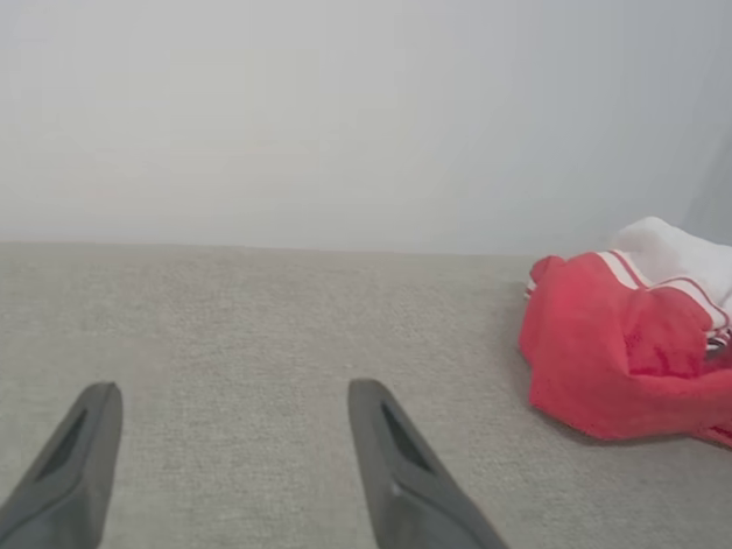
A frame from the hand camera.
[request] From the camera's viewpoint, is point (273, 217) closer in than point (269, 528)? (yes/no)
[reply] No
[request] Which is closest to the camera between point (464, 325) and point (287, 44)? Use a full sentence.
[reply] Comparing point (464, 325) and point (287, 44), the smaller distance from the camera belongs to point (464, 325).
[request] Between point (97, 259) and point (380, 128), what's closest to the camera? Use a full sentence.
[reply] Of point (97, 259) and point (380, 128), nearest the camera position is point (97, 259).
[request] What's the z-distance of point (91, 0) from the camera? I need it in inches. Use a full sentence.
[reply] The z-distance from the camera to point (91, 0) is 18.2 inches.
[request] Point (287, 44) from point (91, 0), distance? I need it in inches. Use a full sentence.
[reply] Taking depth into account, point (287, 44) and point (91, 0) are 7.0 inches apart.
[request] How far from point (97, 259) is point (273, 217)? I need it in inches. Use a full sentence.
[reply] Measured point to point, point (273, 217) and point (97, 259) are 10.4 inches apart.
